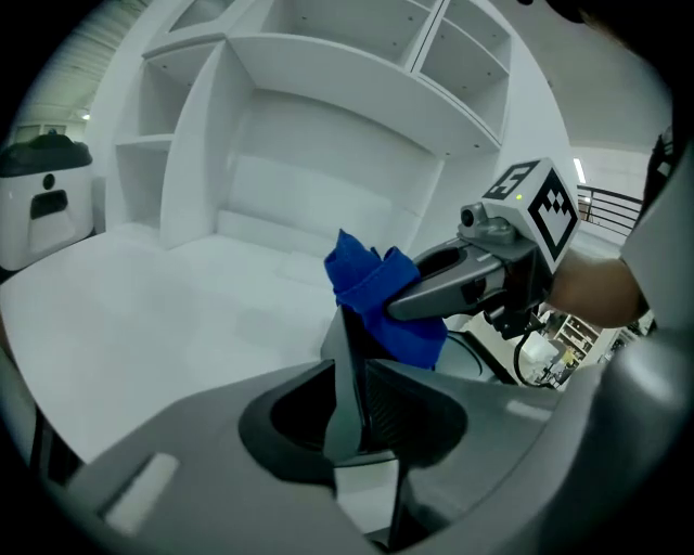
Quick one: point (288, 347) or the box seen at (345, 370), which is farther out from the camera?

point (288, 347)

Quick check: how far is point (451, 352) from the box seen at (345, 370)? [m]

0.173 metres

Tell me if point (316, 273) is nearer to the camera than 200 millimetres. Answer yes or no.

no

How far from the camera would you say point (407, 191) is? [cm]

52.5 centimetres

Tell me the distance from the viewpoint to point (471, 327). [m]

0.756 metres

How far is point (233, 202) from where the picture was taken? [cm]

45.6 centimetres

